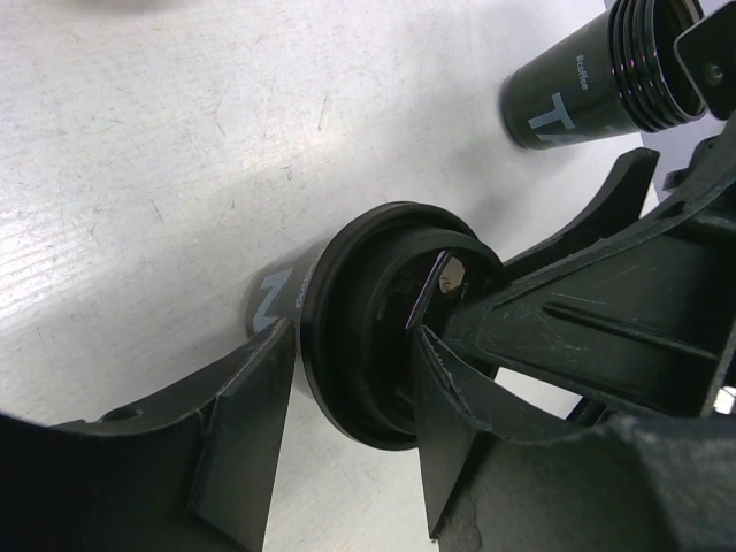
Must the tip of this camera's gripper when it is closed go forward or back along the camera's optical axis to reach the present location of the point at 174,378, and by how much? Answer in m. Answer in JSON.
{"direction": "forward", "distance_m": 0.057}

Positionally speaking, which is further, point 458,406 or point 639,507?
point 458,406

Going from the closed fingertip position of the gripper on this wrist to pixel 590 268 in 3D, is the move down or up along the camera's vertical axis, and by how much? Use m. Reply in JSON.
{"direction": "up", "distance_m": 0.021}

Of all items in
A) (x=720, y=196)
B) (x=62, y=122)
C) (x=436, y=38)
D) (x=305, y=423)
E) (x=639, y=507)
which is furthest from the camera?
(x=436, y=38)

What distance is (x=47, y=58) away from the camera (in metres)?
0.184

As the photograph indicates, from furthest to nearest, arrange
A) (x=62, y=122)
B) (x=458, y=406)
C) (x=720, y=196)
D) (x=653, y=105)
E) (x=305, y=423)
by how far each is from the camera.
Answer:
(x=653, y=105) > (x=305, y=423) > (x=62, y=122) > (x=720, y=196) > (x=458, y=406)

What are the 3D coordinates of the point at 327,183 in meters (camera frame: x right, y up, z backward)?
(-0.022, 0.056, -0.258)

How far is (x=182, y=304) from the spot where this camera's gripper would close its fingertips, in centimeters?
10.1

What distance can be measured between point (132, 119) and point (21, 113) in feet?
0.133

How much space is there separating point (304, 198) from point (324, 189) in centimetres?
1.5

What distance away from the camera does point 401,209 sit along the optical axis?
0.158m

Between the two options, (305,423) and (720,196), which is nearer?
(720,196)

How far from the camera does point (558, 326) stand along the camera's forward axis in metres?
0.147

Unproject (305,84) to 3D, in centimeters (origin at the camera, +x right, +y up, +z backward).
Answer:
(-3.4, 11.0, -25.3)

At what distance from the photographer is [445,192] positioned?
311 millimetres

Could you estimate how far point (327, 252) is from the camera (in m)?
0.149

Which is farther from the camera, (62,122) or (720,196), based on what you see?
(62,122)

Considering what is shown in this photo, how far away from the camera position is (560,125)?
1.028ft

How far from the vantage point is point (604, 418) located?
0.404 metres

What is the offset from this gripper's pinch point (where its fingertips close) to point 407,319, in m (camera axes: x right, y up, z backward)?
(0.019, 0.005, 0.000)

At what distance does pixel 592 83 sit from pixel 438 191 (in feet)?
0.375

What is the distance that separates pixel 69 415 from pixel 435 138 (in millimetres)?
260

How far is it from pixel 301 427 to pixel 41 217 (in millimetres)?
154

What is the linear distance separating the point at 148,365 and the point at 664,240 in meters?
0.206

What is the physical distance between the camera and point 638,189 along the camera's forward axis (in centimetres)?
19.4

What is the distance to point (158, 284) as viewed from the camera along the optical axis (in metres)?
0.204

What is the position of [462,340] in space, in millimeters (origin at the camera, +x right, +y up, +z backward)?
(33, -20, -153)
